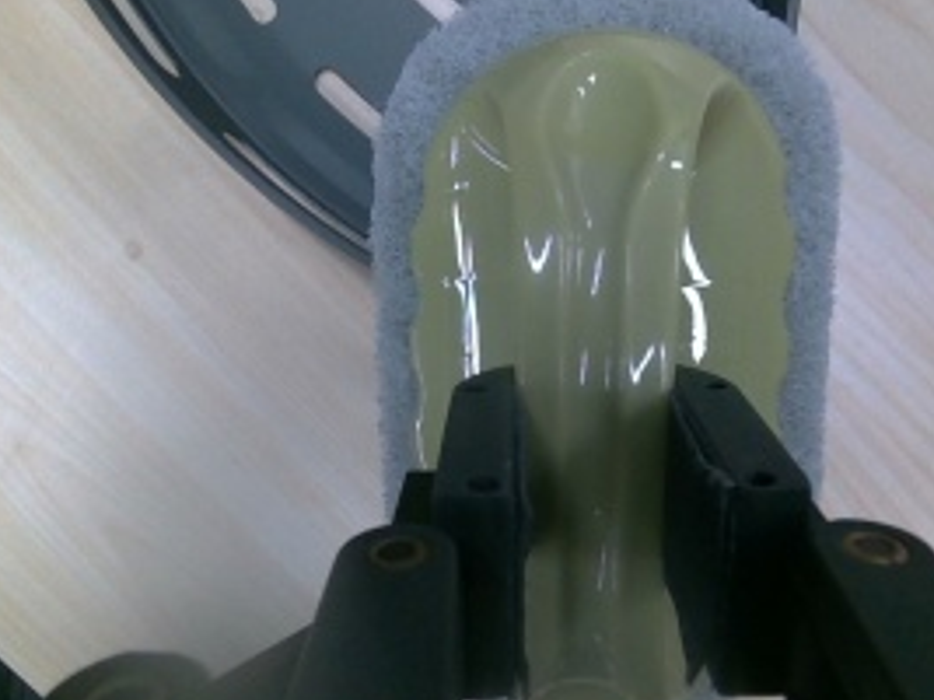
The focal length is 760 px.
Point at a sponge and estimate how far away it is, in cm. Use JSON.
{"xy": [564, 26], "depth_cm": 10.8}
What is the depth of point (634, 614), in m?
0.101
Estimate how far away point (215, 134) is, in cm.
20.3
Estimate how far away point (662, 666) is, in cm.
10.2
